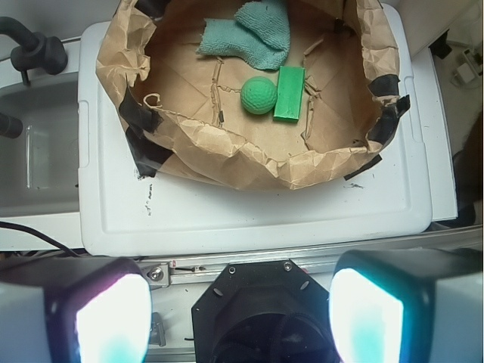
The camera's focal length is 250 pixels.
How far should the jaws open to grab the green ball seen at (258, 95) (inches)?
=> 1.5
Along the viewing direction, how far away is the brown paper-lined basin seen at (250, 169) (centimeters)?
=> 18.1
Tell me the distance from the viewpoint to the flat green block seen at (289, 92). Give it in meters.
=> 0.273
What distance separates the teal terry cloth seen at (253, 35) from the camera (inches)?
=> 10.9
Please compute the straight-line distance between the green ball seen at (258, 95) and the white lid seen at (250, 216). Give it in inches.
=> 5.2
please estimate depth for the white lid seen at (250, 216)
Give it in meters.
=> 0.283
